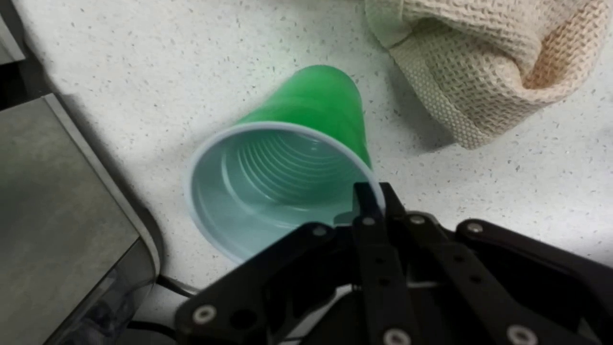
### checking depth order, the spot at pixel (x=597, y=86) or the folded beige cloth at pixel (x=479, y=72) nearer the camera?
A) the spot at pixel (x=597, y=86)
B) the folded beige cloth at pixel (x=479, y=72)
B) the folded beige cloth at pixel (x=479, y=72)

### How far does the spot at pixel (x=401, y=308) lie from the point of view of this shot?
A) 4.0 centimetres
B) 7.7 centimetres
B) 7.7 centimetres

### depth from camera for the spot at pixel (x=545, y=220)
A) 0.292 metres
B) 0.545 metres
A) 0.292 metres

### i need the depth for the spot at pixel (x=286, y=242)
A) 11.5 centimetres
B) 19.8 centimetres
A) 11.5 centimetres

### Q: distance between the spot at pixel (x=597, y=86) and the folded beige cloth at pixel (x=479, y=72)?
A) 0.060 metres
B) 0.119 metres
B) 0.119 metres

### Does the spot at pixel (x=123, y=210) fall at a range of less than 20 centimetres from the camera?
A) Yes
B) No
B) No

